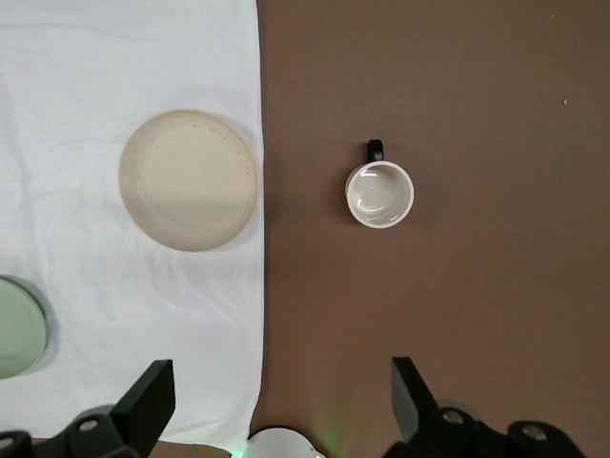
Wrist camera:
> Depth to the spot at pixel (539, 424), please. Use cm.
Close to 9.8 cm.
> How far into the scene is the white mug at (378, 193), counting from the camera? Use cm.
60.7 cm or so.
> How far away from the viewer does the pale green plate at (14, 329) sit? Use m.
It's about 0.666 m away.
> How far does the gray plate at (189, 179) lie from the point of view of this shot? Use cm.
Around 60.3 cm.
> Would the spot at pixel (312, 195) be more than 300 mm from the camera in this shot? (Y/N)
Y
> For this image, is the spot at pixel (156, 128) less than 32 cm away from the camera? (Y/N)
N
